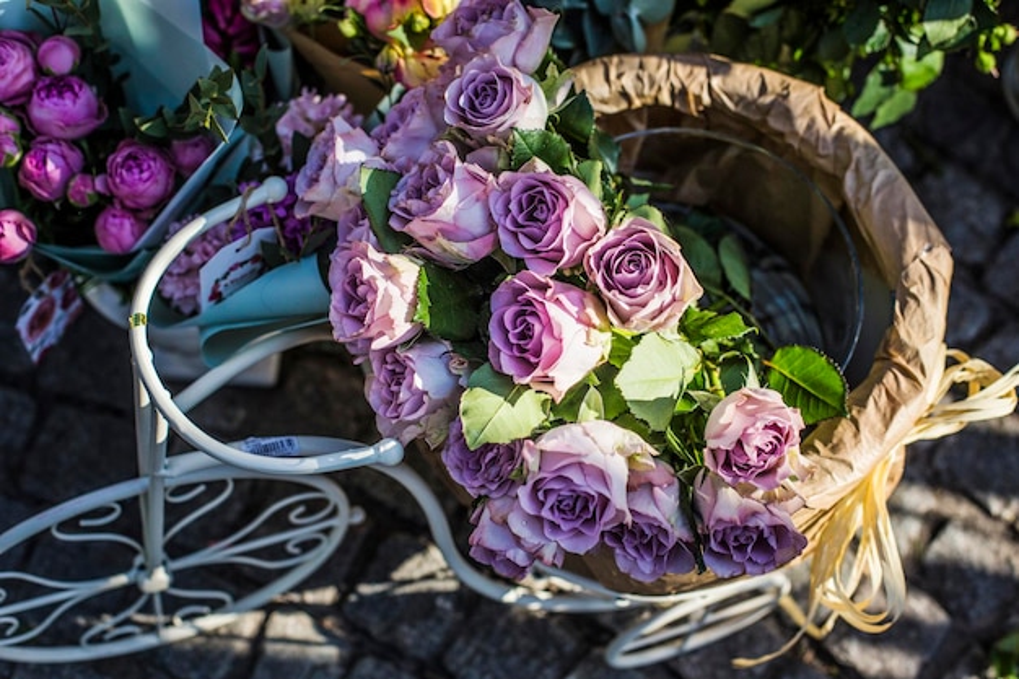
Operator: Tell me how far into the scene the crumpled paper wrap at <883, 337> sits, measured from the camera.
Robot: Roughly 90.6 centimeters.
Operator: What's the 3D distance the pale pink rose at <546, 332> to the yellow raffia ribbon at <870, 518>?
Robot: Close to 23.3 centimeters.
Operator: i need the depth for the pale pink rose at <546, 332>
Robot: Around 74.8 centimeters.
Operator: I'd like to know the distance between the spot at pixel <12, 18> and the crumpled paper wrap at <883, 337>.
Robot: My estimate is 49.3 centimeters.
Operator: In this picture, how far from the camera is the yellow raffia ribbon?
Robot: Its depth is about 88.0 centimeters.
Operator: Tell me how much more distant the spot at pixel <12, 18> is than the purple rose at <575, 484>.
Robot: Something like 16.4 centimeters.
